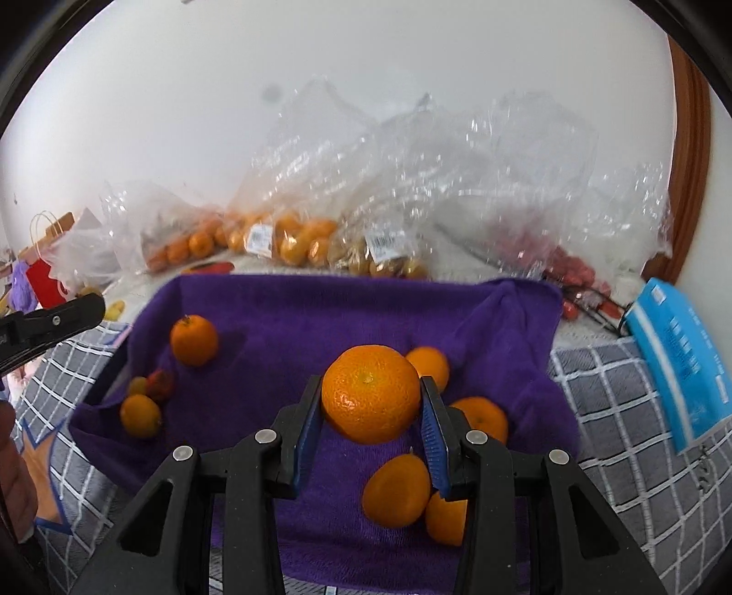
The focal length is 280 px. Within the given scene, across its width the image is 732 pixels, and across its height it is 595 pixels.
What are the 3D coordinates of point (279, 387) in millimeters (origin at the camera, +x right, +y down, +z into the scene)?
(-65, 53, 188)

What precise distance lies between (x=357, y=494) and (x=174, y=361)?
0.189 m

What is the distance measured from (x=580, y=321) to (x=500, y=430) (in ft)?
0.593

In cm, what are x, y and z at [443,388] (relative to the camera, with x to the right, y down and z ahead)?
(4.4, 4.7, 16.5)

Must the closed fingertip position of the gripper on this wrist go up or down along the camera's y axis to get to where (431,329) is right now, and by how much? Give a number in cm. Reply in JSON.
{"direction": "up", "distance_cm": 2.3}

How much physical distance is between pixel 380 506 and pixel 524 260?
240 millimetres

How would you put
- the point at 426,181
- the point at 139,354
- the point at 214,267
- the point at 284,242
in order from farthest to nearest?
the point at 214,267, the point at 284,242, the point at 426,181, the point at 139,354

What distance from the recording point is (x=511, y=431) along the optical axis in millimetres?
139

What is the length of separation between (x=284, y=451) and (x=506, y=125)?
193 millimetres

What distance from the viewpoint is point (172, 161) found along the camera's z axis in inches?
13.93

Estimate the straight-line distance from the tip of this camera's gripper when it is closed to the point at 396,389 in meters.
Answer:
0.033

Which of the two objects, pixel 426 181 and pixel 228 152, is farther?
pixel 228 152

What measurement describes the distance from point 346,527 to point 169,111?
0.588 metres

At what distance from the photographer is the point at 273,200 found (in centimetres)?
32.1

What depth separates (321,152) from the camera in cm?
29.1

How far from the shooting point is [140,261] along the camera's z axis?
0.303m

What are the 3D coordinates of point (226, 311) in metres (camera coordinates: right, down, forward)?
(-0.139, -0.001, 0.245)

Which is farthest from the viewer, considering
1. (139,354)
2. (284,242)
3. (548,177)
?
(284,242)

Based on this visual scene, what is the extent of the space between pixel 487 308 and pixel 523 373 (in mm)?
64

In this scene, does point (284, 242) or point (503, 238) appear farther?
point (284, 242)

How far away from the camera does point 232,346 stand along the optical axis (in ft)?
0.714

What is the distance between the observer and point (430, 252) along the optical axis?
275 millimetres

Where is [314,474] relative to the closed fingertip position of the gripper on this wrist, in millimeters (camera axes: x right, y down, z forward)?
(-33, 56, 11)

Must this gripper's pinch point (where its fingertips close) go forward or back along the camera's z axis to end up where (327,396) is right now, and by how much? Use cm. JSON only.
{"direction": "back", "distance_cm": 2.7}

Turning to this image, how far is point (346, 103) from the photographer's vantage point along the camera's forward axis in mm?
225

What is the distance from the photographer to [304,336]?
22.6cm

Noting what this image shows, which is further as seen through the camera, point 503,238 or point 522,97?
point 503,238
